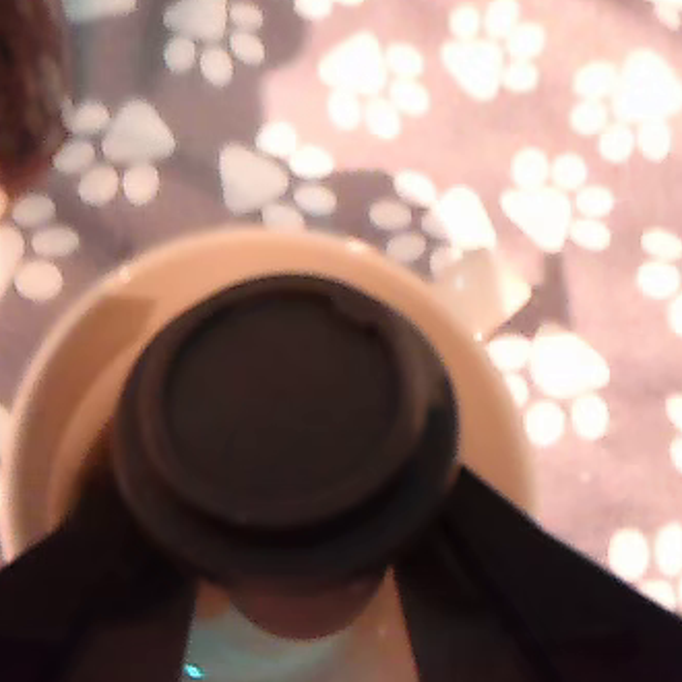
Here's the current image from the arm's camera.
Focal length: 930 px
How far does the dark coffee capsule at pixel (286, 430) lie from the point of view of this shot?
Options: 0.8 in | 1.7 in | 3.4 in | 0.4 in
3.4 in
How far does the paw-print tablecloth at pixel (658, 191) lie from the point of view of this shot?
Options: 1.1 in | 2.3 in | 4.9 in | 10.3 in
10.3 in
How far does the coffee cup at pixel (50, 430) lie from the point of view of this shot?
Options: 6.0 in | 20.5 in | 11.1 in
6.0 in
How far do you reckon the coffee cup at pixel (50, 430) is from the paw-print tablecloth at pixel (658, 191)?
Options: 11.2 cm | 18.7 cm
18.7 cm
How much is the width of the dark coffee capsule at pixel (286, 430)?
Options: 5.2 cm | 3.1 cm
3.1 cm
